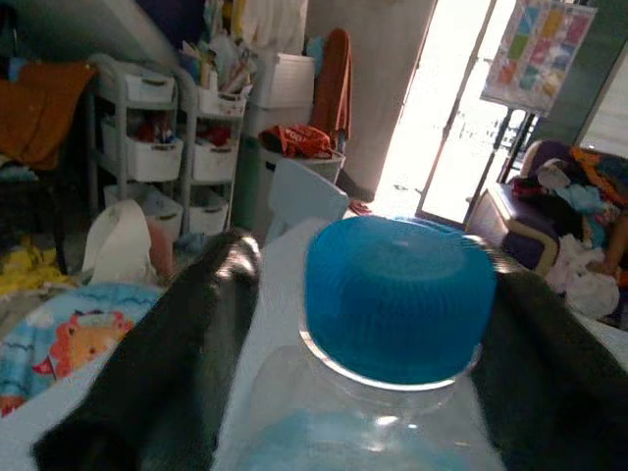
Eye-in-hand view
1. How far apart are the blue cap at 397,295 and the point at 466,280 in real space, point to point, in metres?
Approximately 0.013 m.
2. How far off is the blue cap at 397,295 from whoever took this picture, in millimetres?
Approximately 77 mm.
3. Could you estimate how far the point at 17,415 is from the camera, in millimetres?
Approximately 240 mm.
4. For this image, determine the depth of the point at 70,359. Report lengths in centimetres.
Approximately 83.2 cm.
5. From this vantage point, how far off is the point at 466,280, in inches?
Approximately 2.9 in.
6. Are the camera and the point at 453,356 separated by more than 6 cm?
Yes.
